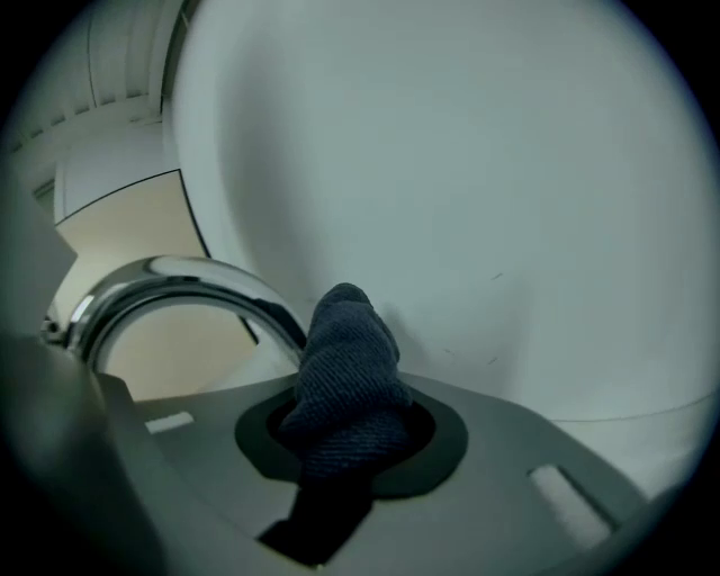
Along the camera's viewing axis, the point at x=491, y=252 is 7.4 cm out.
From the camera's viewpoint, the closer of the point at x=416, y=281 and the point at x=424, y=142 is the point at x=424, y=142.
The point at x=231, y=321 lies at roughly 67.6 cm from the camera.
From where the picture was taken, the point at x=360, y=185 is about 10.1 cm away.
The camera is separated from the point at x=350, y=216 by 11.7 cm.
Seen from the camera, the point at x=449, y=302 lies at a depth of 10.0 cm.
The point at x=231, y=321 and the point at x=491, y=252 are 91.5 cm apart.
